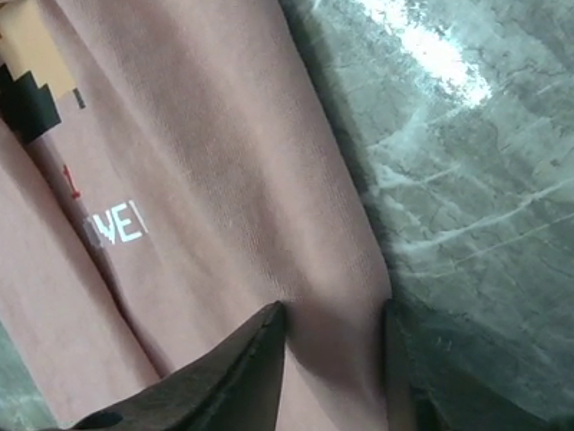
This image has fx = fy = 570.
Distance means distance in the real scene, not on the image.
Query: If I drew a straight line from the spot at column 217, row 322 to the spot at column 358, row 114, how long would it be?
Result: 8.8 centimeters
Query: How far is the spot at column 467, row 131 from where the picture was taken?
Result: 11.7 centimeters
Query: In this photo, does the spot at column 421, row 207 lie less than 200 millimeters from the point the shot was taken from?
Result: yes
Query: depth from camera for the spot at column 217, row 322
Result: 18.5 centimeters
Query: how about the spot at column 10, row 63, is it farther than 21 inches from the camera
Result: no
